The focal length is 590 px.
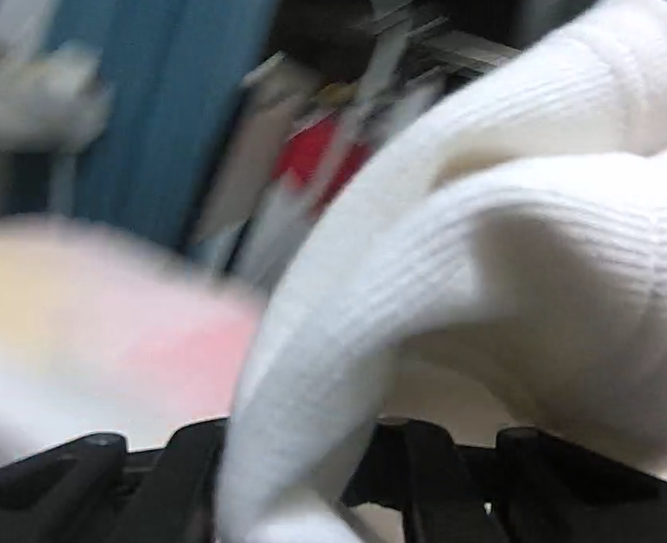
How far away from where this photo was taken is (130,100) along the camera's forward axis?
1.96m

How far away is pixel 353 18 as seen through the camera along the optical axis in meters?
2.05

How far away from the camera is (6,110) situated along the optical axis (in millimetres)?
1466

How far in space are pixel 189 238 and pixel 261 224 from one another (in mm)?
398

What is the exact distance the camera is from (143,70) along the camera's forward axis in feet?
6.35

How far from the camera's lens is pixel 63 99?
1673 millimetres

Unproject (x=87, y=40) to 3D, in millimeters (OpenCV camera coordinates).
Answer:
(-912, -865, 1959)

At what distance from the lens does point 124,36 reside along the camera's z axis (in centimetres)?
193.1

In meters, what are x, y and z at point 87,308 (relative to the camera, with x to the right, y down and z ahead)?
(-0.242, 0.037, 0.550)

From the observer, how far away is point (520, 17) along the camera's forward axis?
186.3 cm

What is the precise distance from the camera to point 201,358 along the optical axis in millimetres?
544

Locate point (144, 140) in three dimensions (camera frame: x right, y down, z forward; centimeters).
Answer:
(-66.0, -46.1, 197.1)

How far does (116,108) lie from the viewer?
6.487 ft

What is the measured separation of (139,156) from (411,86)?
3.676 ft

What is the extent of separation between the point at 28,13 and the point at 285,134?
1.23 meters
